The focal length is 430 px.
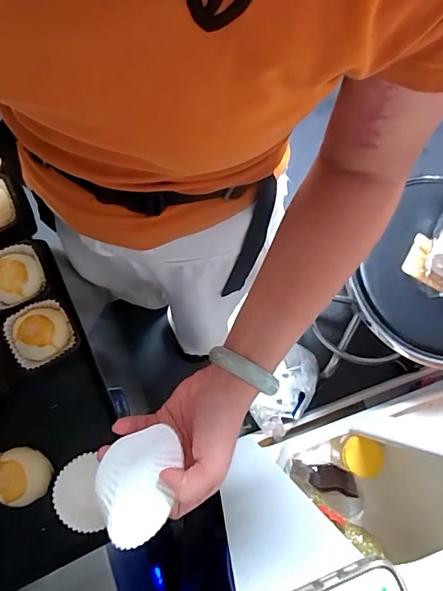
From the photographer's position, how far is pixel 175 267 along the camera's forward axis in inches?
19.51

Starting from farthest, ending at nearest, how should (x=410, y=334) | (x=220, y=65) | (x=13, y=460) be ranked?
(x=410, y=334)
(x=13, y=460)
(x=220, y=65)

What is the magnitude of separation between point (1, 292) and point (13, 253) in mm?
49

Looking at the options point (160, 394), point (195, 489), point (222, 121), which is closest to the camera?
point (222, 121)

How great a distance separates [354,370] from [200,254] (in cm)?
103.2

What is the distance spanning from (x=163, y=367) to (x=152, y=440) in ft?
3.351

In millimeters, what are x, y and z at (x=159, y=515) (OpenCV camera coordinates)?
(-44, 156, 313)

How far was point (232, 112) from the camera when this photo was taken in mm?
207

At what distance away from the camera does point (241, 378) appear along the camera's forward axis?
1.092 feet

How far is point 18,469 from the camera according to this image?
445 millimetres

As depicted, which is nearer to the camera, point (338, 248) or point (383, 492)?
point (338, 248)

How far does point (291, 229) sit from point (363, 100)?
0.116 m

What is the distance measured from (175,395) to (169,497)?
7.4 centimetres

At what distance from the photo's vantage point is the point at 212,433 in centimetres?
31.3

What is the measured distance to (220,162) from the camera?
0.253 meters

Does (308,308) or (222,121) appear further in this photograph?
(308,308)

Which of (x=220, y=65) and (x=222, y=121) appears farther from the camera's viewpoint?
(x=222, y=121)

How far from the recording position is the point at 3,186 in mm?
514

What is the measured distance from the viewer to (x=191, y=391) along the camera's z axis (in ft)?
1.141

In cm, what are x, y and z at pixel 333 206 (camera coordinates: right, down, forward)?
(8.4, -6.7, 32.4)

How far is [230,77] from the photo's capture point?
189 millimetres

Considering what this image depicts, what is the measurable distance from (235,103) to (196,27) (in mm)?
38

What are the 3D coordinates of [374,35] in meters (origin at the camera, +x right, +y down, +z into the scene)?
(0.062, -0.105, 0.171)
